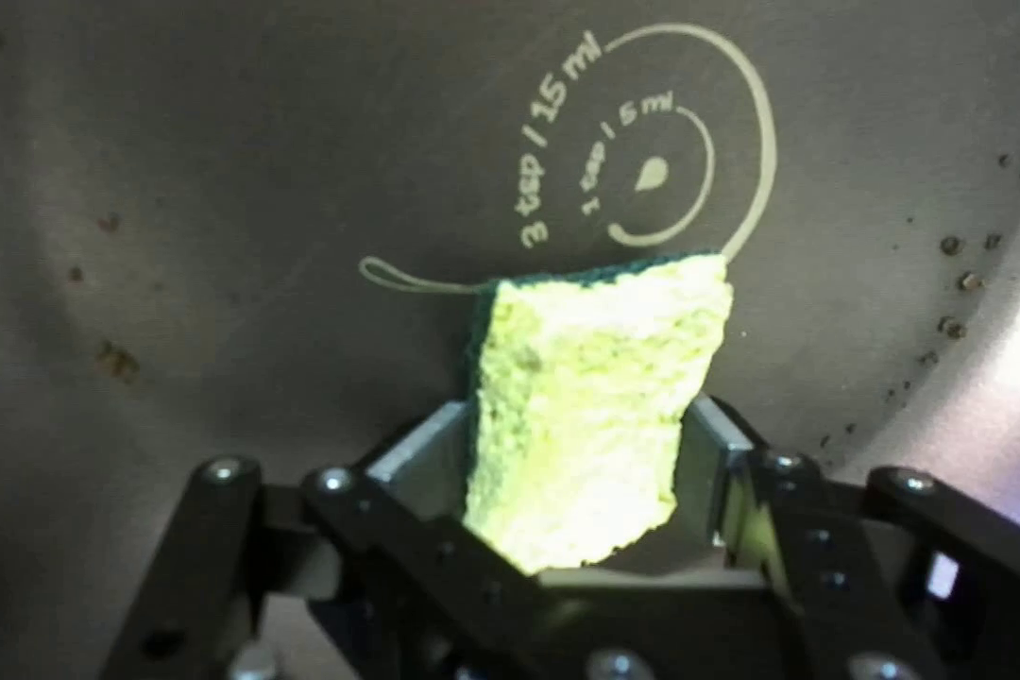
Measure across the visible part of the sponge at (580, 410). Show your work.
Actual size ≈ 4.5 cm
Opposite edges: (474, 402), (681, 418)
Apparent size = √((681 − 474)² + (418 − 402)²) = 208 px
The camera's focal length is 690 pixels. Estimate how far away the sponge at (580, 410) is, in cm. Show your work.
Depth = focal length × actual size / apparent size = 690 × 4.5 / 208 = 14.9 cm
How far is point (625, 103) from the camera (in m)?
0.14
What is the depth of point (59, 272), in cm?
12.3
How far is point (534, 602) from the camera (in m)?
0.09
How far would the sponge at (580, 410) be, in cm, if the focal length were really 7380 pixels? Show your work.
Depth = focal length × actual size / apparent size = 7380 × 4.5 / 208 = 159.7 cm
